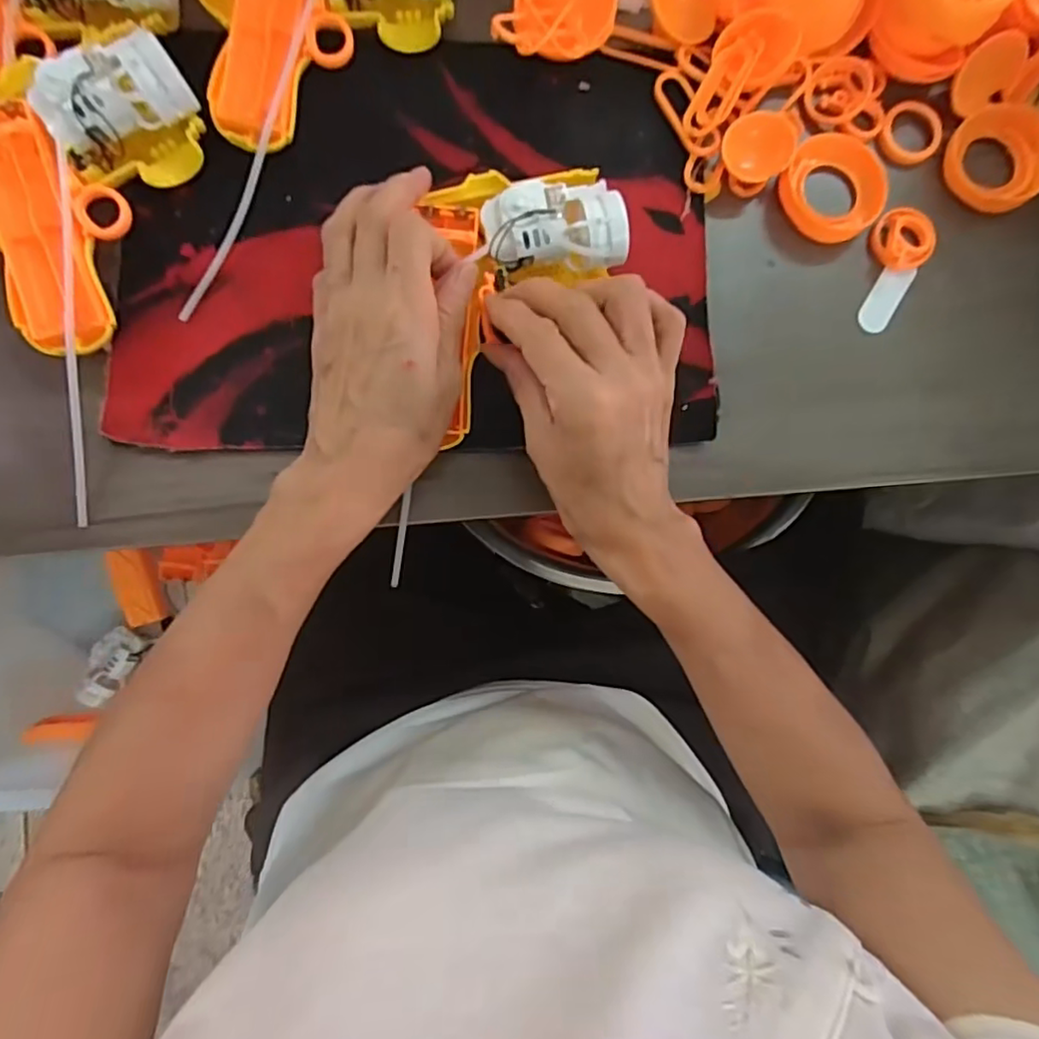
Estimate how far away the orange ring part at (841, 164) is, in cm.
34.7
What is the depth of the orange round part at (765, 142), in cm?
34.2
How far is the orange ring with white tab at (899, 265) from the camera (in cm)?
35.1
